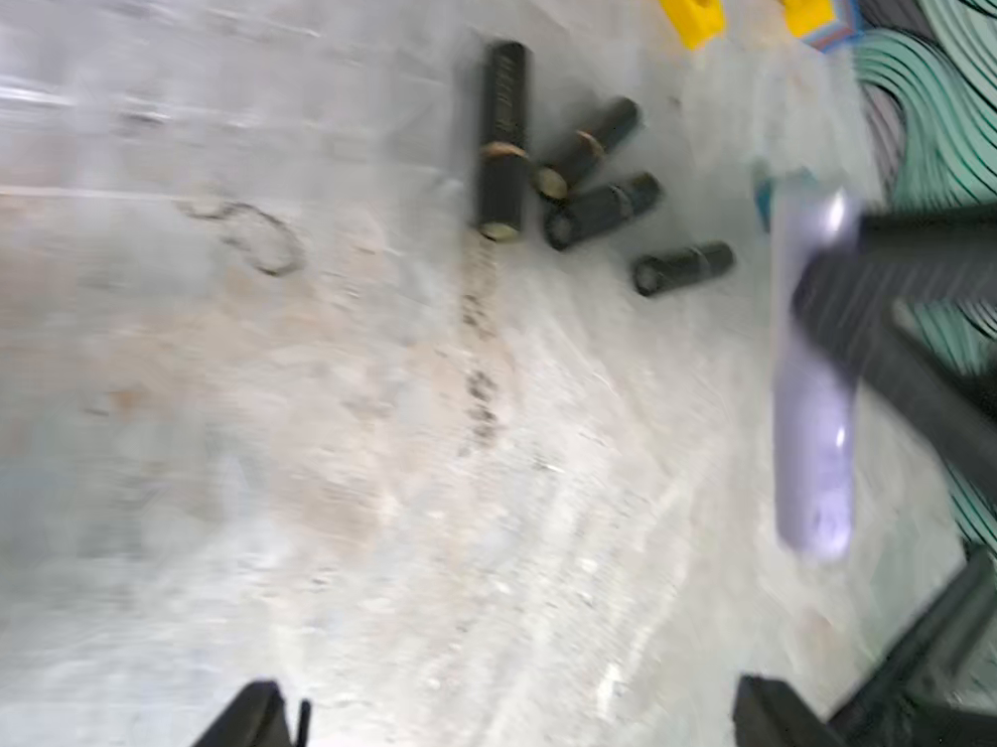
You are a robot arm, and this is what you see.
### Sideways move to line up with the lavender tube, please. Tell me briefly.
Approximately 0.06 m right.

### How far forward is the lavender tube, measured from the fingertips along where the gripper points? Tell me briefly.
About 0.07 m, forward only.

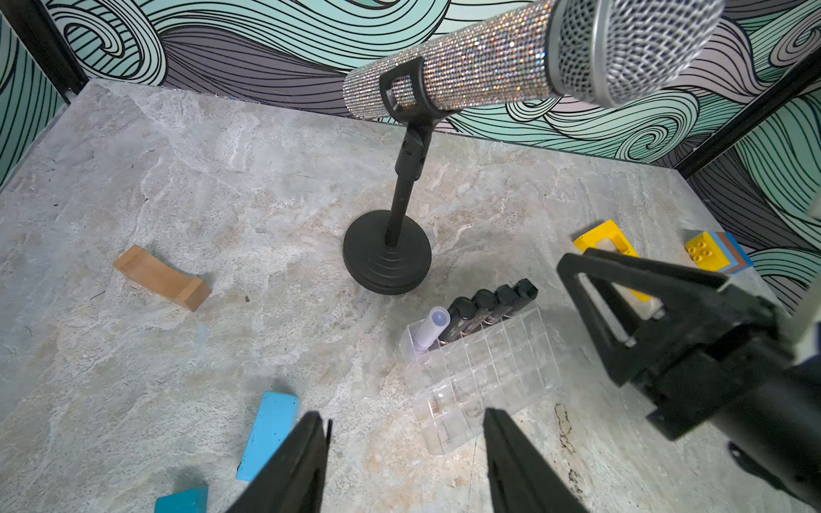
### Sideways move to line up with the blue block at (278, 412), please. Tell me briefly.
Approximately 0.10 m left.

### How far forward is the blue block at (278, 412), measured from the fingertips along where the gripper points? Tell me briefly.
About 0.09 m, forward only.

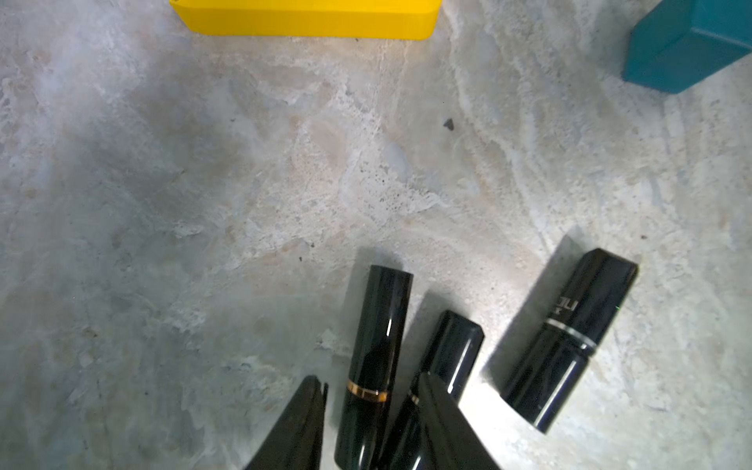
### Sideways move to line up with the black lipstick at (549, 369), please. Tell me briefly.
Approximately 0.07 m right.

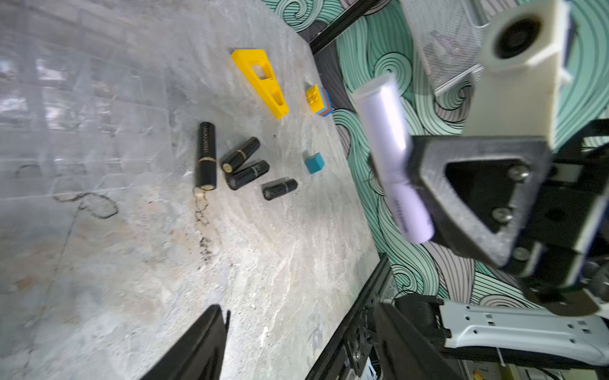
### Sideways move to line up with the lavender tube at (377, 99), please. Tell me briefly.
Approximately 0.03 m right.

